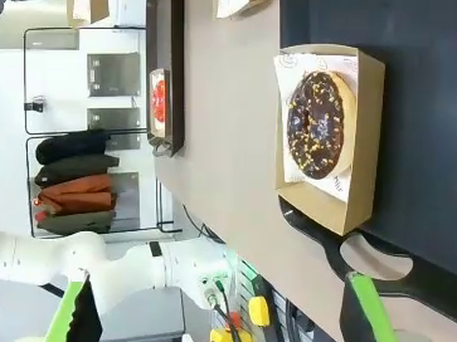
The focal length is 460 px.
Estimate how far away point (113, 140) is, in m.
4.214
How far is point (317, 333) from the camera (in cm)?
69.4
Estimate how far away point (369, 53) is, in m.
0.349
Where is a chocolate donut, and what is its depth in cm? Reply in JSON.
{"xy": [319, 126], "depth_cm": 37.5}
